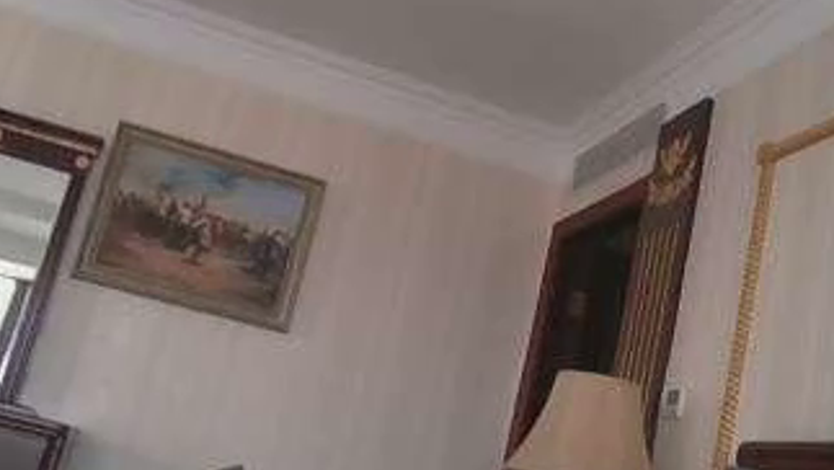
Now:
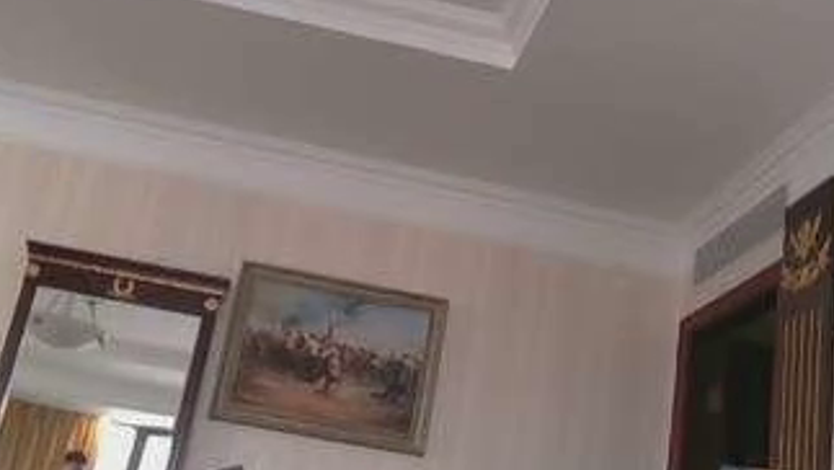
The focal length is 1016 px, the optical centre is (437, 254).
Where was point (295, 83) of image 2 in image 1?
out of view
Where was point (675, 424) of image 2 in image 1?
[536, 324]
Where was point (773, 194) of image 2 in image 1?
[653, 109]
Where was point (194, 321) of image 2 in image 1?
[64, 177]
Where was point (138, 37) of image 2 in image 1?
out of view
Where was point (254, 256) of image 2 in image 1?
[131, 118]
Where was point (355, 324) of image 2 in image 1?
[229, 196]
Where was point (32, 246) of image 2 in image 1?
out of view
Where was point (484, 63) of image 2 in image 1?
out of view
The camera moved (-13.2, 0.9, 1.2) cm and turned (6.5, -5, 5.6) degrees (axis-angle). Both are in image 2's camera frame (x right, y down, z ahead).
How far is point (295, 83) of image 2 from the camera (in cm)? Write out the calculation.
In image 1: out of view, so can't triangulate
Depth by eye: about 349.0 cm
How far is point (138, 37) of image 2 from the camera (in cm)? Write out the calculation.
In image 1: out of view, so can't triangulate
Depth by eye: about 335.7 cm
